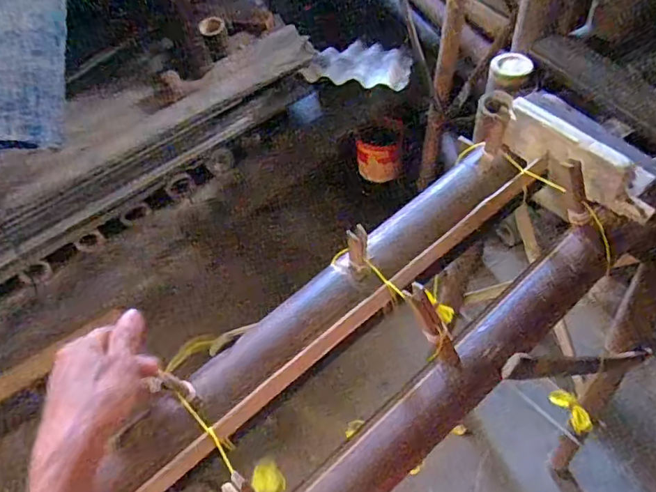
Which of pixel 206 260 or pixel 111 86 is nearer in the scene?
pixel 111 86

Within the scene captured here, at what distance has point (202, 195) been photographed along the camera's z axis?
150.0 cm

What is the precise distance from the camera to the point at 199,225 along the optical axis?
1.516 meters

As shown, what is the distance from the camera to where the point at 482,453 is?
114.7 cm

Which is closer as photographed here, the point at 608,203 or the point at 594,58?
the point at 608,203

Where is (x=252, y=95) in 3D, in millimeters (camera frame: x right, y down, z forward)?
(-207, -413, 1451)

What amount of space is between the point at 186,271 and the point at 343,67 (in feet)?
2.373

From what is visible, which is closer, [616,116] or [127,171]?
[616,116]

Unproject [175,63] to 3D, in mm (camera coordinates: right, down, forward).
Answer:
(-383, -461, 1347)

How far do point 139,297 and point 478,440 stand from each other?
940 millimetres

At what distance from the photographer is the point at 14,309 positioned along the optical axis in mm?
1276

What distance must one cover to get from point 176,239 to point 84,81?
457 mm

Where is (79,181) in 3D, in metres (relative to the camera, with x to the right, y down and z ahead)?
(-0.594, -0.154, 1.293)

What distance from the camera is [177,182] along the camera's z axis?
57.09 inches

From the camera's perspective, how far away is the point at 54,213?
49.79 inches

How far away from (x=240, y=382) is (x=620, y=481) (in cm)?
104.1

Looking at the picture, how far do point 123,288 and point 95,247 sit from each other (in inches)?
5.19

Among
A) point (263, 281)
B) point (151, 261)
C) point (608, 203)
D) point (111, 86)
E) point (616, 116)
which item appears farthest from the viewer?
point (263, 281)

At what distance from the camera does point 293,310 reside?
0.487m

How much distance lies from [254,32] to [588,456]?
1.292 meters

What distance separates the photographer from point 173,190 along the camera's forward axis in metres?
1.447

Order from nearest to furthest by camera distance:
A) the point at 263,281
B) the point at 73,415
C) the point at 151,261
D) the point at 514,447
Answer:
the point at 73,415, the point at 514,447, the point at 151,261, the point at 263,281

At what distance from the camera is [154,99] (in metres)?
1.351
